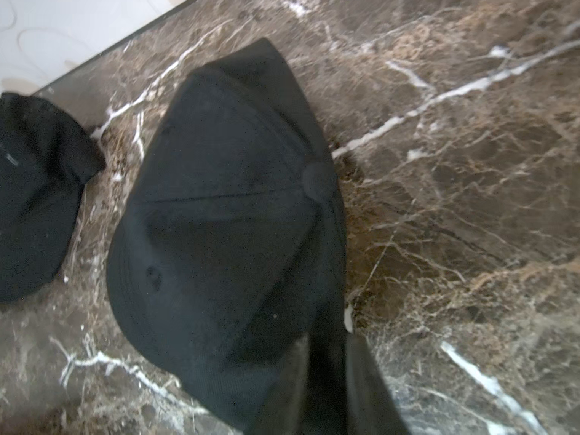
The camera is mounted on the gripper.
Q: Give the depth of the black baseball cap near (x=32, y=157) relative to the camera.
[A] 9.6 in
[B] 19.9 in
[C] 4.6 in
[D] 41.4 in
A: [A]
Q: What horizontal-and-vertical displacement aligns the gripper with the black baseball cap near (x=32, y=157)?
[A] left by 11.1 in, up by 0.7 in
[B] right by 11.1 in, up by 0.7 in
A: [A]
Q: The brim near (x=32, y=264) closer than 30 in to the fingertips?
[A] No
[B] Yes
A: [B]
